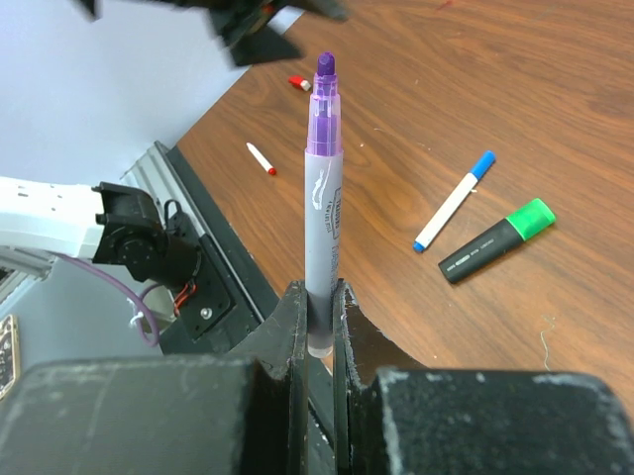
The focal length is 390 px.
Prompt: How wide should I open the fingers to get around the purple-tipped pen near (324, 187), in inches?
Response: Roughly 0.4 inches.

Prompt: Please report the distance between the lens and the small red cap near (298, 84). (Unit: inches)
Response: 22.3 inches, roughly.

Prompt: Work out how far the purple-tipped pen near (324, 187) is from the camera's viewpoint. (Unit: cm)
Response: It's 11.2 centimeters away.

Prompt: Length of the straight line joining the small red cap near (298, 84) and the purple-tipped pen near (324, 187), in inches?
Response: Close to 19.9 inches.

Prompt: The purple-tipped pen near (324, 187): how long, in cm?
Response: I'd put the purple-tipped pen near (324, 187) at 9.7 centimeters.

